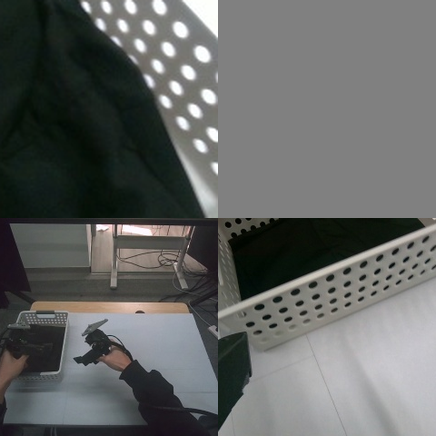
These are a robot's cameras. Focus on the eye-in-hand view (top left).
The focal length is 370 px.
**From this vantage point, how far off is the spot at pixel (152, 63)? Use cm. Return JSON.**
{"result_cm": 19}

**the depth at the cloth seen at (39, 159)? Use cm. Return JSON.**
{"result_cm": 18}

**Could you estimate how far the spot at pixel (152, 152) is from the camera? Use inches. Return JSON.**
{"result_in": 7}

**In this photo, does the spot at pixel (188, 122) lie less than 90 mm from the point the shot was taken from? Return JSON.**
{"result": false}

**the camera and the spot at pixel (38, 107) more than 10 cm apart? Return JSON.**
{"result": true}

